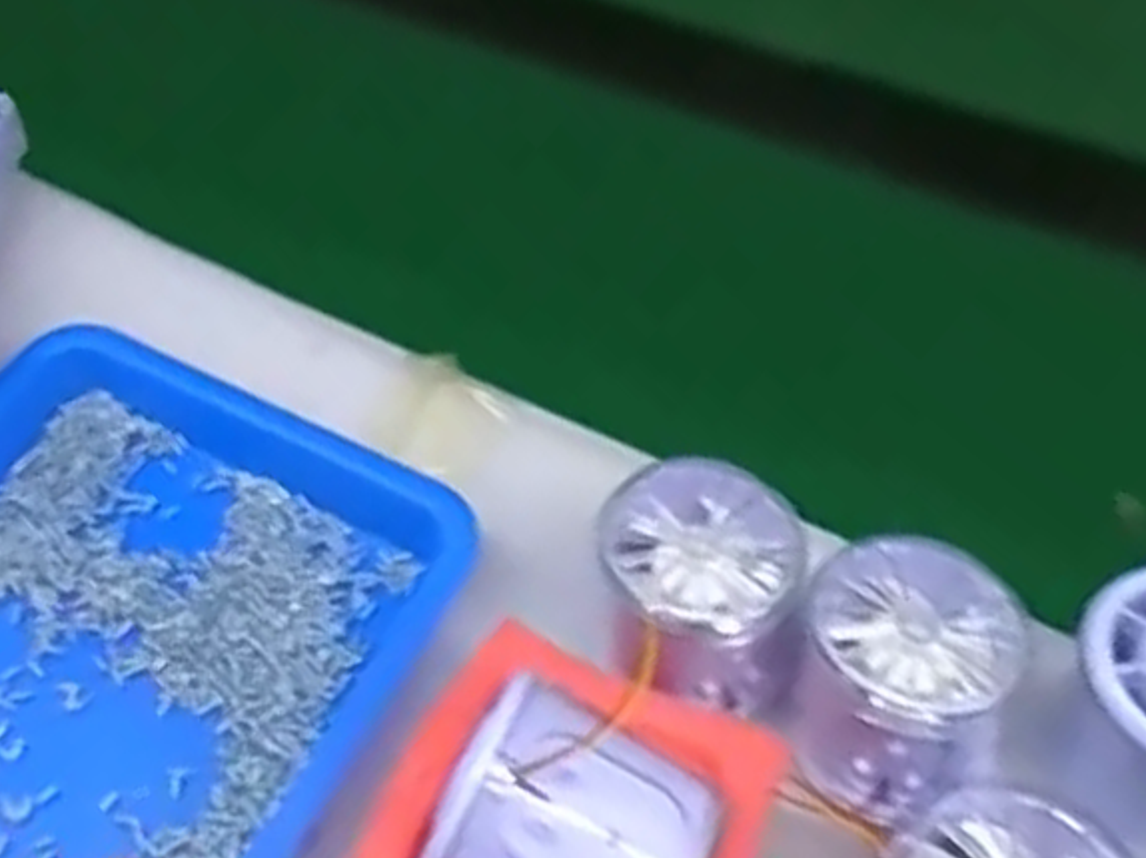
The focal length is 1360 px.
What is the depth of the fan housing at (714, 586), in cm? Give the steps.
Edge pixels: (709, 458), (709, 705)
True size: about 7.1 cm
Apparent size = 705 - 458 = 247 px
Depth = focal length * true size / apparent size = 1360 * 7.1 / 247 = 39.1 cm
